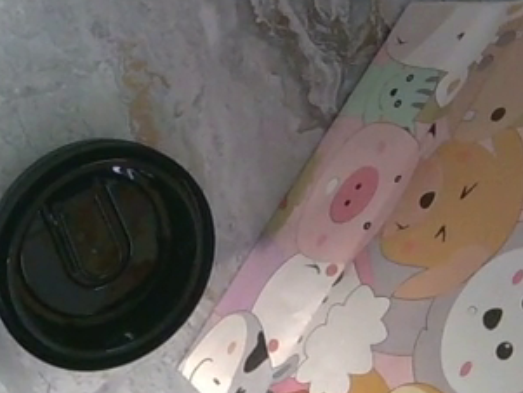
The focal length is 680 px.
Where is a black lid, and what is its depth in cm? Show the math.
Location: (101, 239)
Endpoints: (99, 139), (99, 367)
Size in the image = 367 − 139 = 228 px
Real size ≈ 9.0 cm
Distance = focal length × real size / size in the image = 680 × 9.0 / 228 = 26.8 cm
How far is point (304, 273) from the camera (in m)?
0.290
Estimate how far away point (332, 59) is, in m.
0.321
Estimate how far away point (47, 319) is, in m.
0.271
